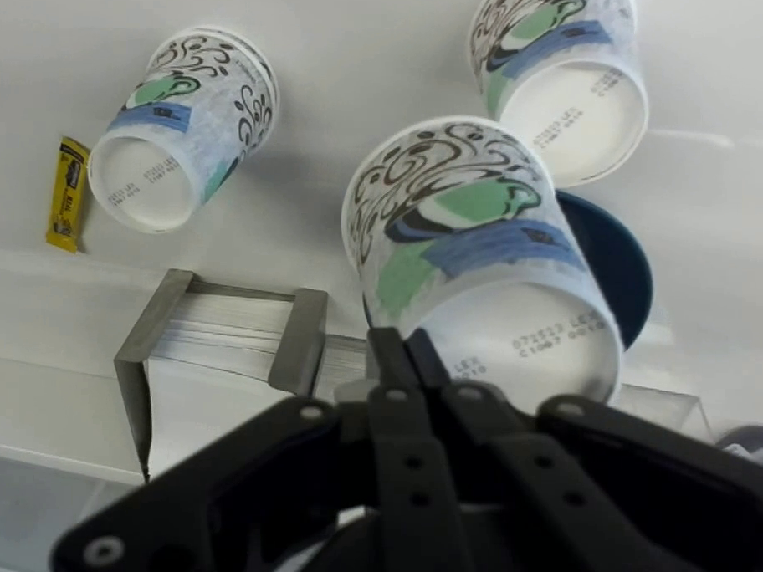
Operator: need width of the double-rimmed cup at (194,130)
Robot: 69 mm
